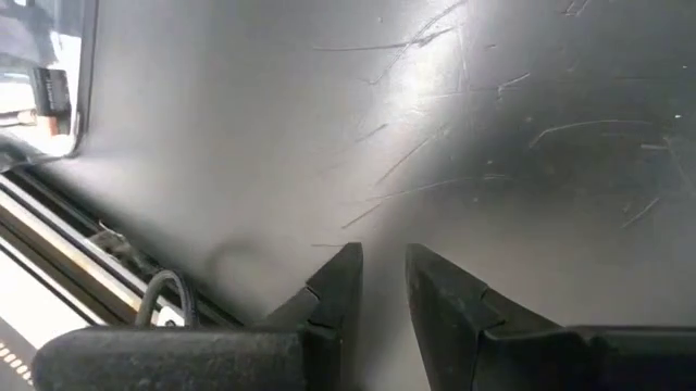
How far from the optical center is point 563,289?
0.15m

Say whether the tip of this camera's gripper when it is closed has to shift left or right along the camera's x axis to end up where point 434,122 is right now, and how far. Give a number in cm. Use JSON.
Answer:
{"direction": "right", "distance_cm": 2.6}

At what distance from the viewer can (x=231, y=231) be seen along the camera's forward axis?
0.22 m

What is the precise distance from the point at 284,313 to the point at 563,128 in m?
0.13

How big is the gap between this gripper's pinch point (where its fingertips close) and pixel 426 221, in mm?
66

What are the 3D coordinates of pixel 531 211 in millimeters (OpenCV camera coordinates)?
(77, 5, 149)

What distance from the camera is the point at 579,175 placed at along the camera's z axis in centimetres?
13.8

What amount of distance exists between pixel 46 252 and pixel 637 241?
402 millimetres

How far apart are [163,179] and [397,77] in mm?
172

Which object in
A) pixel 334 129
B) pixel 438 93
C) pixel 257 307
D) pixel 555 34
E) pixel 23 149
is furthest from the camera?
pixel 23 149

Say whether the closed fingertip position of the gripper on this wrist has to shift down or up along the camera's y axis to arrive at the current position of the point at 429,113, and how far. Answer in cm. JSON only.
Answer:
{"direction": "up", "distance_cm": 5.7}

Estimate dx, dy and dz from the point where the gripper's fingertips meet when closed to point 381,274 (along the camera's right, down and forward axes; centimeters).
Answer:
(0.6, 2.1, 7.8)

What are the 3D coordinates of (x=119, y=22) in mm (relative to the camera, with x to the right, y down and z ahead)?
(-142, -108, 212)

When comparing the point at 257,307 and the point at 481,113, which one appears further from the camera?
the point at 257,307

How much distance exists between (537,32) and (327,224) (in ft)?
0.42

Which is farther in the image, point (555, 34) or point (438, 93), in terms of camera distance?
point (438, 93)

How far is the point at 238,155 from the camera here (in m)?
0.20

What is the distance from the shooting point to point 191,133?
214 millimetres

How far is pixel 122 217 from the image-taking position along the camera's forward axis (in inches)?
10.40

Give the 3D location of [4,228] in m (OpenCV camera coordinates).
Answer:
(-0.299, 0.025, 0.301)

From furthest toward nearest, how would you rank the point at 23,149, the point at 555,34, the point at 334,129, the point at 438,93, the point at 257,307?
the point at 23,149 → the point at 257,307 → the point at 334,129 → the point at 438,93 → the point at 555,34

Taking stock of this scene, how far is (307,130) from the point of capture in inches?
7.14

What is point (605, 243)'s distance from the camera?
0.14m

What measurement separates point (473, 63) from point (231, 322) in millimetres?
216

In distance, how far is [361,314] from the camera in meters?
0.20

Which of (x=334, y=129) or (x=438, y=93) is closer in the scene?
(x=438, y=93)

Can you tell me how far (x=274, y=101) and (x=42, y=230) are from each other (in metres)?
0.25
